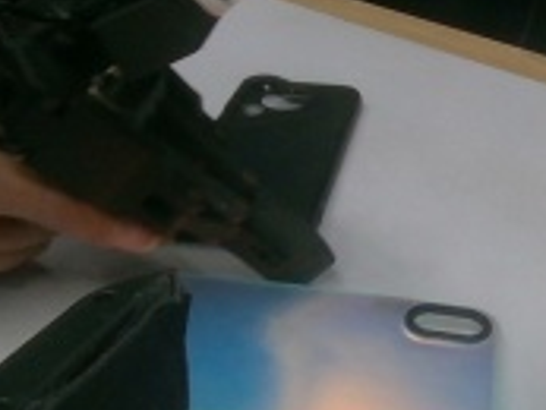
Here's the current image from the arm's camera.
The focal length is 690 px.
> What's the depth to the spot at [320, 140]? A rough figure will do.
38cm
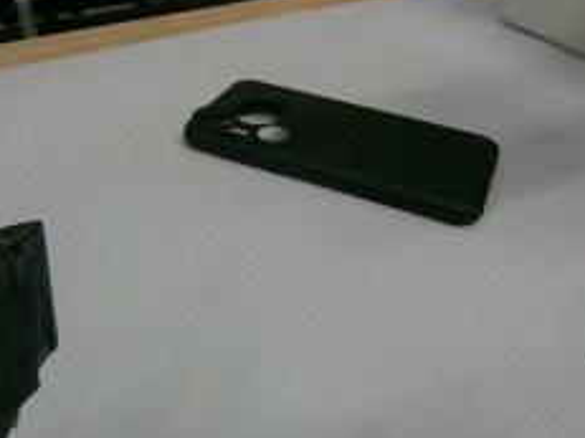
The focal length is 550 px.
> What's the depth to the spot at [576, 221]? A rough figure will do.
27cm
